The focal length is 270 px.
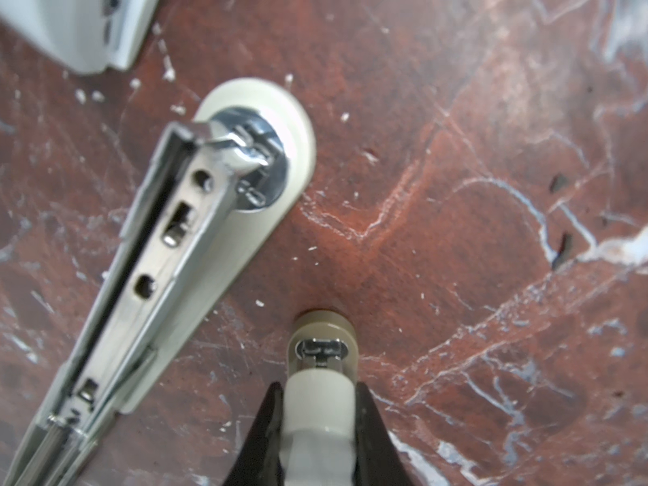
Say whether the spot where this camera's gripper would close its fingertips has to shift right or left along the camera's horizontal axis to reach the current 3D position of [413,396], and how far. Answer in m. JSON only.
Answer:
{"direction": "right", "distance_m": 0.040}

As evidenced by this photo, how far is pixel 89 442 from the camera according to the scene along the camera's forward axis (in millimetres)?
110

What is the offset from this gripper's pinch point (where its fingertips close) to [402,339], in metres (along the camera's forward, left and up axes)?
(0.013, -0.033, 0.015)

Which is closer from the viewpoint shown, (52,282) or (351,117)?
(351,117)

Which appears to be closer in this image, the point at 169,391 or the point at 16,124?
the point at 16,124

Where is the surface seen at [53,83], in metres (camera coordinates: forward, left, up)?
(0.087, 0.088, 0.049)

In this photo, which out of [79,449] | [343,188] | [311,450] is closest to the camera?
[311,450]

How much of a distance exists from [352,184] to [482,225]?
4.4cm

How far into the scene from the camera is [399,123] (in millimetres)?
81

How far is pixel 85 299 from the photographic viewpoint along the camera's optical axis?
0.118m

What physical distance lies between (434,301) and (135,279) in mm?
97

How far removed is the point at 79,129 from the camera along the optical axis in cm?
9.2

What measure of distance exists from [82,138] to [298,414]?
11.0 cm

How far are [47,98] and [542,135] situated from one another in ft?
0.510

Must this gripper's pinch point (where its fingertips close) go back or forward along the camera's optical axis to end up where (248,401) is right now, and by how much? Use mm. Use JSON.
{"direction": "forward", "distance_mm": 35}

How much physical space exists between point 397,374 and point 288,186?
8.4 cm

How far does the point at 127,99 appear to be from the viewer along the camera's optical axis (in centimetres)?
8.7

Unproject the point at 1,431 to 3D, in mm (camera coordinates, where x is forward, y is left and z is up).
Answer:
(163, 195, -106)

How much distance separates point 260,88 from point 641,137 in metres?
0.106

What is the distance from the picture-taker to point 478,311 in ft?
0.327

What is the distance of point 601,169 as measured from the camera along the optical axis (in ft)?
0.261

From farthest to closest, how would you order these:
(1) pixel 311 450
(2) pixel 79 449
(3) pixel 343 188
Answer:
(2) pixel 79 449 → (3) pixel 343 188 → (1) pixel 311 450

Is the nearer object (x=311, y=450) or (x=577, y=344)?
(x=311, y=450)

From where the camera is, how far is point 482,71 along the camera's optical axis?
2.92 inches

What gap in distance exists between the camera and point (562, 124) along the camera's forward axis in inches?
3.01

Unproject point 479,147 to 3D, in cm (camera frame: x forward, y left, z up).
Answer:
(8.1, -4.6, 2.6)

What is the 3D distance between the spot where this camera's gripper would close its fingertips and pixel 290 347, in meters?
0.019
